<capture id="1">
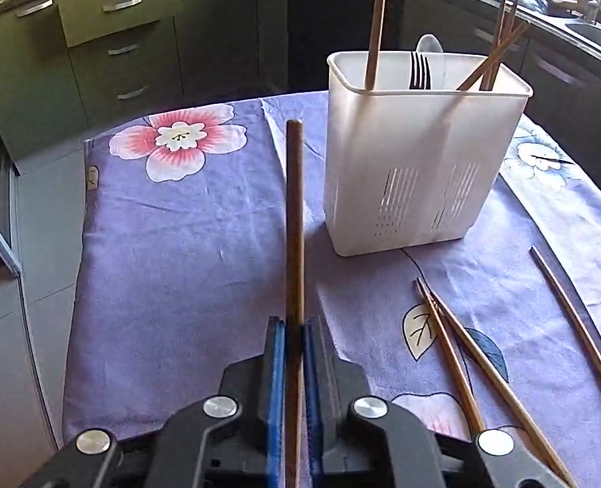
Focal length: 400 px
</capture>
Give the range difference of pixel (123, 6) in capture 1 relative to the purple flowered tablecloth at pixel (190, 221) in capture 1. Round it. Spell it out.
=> Eighty-three centimetres.
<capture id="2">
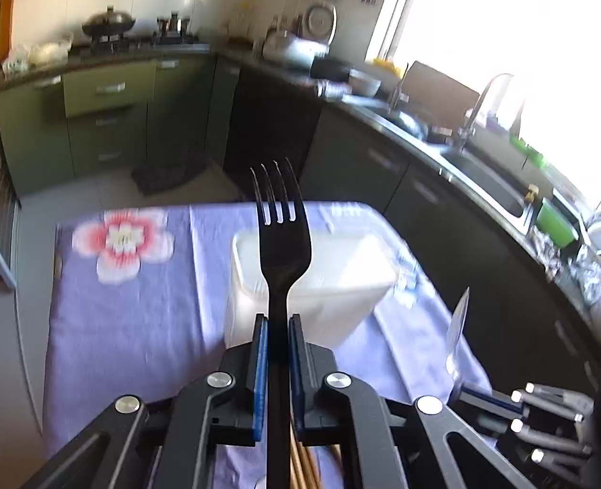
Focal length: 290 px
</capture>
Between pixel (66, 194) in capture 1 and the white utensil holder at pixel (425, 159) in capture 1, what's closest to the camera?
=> The white utensil holder at pixel (425, 159) in capture 1.
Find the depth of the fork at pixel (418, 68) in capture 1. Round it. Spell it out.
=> Twenty-six centimetres.
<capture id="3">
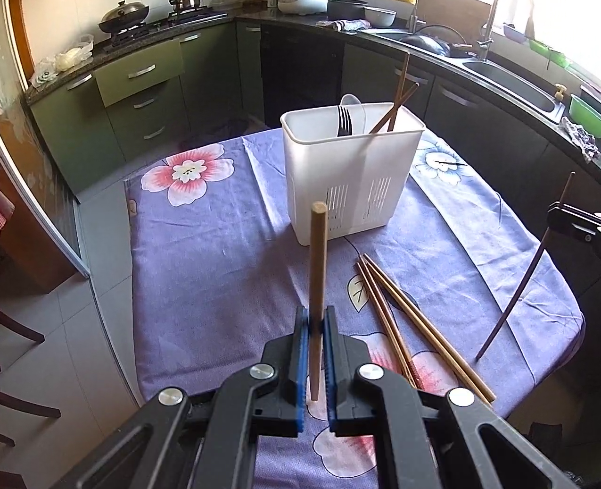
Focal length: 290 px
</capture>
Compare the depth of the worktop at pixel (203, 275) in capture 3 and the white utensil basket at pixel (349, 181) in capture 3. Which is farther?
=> The worktop.
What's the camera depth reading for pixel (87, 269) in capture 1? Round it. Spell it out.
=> Thirty-two centimetres.
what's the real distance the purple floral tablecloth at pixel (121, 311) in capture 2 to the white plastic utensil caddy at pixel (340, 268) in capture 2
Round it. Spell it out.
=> Twenty-six centimetres.
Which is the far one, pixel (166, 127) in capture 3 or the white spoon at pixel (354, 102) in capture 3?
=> Pixel (166, 127) in capture 3.
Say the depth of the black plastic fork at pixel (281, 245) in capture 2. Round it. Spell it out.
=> Fourteen centimetres.
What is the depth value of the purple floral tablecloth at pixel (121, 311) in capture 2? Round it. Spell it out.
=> Thirty centimetres.
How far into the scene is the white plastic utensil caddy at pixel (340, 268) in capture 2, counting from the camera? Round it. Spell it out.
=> Twenty-four centimetres.
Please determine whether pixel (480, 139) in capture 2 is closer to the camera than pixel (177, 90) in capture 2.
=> Yes.
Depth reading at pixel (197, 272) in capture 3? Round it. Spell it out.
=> Thirty-four centimetres.
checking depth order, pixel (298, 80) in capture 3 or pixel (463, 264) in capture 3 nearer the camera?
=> Pixel (463, 264) in capture 3.
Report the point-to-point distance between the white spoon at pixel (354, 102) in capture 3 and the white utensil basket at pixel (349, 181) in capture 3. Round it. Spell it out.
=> Nine centimetres.
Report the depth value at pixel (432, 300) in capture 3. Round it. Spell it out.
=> Thirty-two centimetres.
